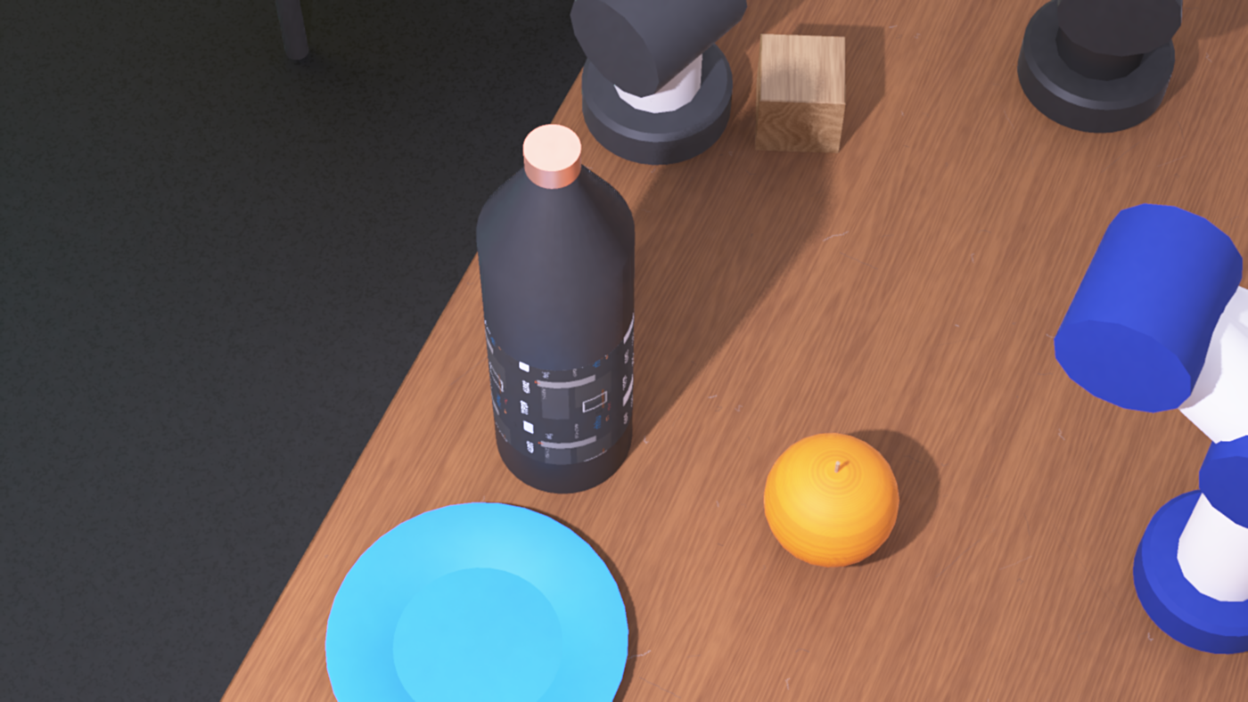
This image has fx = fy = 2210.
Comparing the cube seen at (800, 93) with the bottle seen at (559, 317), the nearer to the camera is the bottle.
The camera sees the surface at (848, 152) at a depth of 5.0ft.
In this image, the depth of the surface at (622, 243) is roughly 4.0ft.
